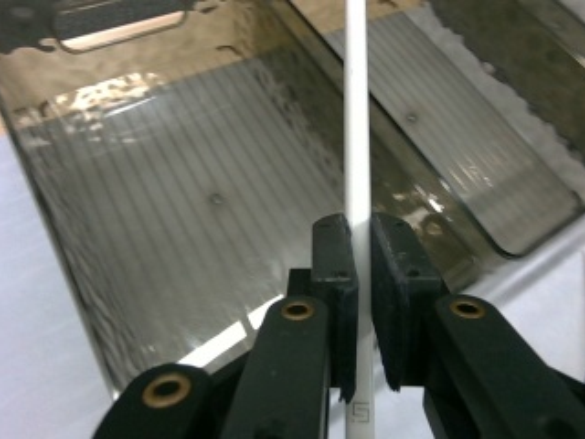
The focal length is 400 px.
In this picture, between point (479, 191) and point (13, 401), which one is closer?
point (13, 401)

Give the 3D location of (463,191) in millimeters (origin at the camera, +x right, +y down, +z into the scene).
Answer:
(125, -21, 280)

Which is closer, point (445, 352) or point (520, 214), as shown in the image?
point (445, 352)

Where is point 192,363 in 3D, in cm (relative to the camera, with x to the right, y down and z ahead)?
(-5.3, 7.7, 21.6)

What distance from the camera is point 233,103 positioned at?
299 millimetres

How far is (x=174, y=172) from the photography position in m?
0.269

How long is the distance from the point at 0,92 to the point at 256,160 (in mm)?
141

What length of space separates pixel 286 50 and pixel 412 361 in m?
0.232

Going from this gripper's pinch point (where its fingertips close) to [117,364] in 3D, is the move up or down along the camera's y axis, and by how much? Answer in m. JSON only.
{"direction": "down", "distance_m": 0.049}

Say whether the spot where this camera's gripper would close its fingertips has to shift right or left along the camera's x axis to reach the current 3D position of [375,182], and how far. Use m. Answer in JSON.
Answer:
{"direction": "right", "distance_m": 0.028}

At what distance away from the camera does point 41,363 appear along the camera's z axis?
0.700ft

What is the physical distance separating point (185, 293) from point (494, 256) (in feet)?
0.548

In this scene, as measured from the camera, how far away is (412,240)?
0.088 m

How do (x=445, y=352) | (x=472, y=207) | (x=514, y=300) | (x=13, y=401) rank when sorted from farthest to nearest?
(x=472, y=207)
(x=514, y=300)
(x=13, y=401)
(x=445, y=352)

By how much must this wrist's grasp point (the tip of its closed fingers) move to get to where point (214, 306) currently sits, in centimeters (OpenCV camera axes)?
(-6.4, 4.3, 11.9)

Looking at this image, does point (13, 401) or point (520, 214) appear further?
point (520, 214)

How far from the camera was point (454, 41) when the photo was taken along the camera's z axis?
33.6cm

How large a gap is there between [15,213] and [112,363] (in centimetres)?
15.3

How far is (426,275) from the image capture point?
0.244 feet

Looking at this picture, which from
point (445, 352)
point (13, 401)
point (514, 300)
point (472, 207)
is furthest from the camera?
point (472, 207)

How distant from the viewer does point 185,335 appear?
22.3 centimetres

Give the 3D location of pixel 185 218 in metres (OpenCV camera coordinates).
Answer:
(-0.067, -0.001, 0.254)

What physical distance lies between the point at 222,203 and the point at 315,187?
0.063 meters

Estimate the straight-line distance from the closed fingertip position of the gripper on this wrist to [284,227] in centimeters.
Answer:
14.7

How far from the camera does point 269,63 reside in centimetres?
30.9

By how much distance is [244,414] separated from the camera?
5.0 cm

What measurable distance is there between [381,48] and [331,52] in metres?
0.138
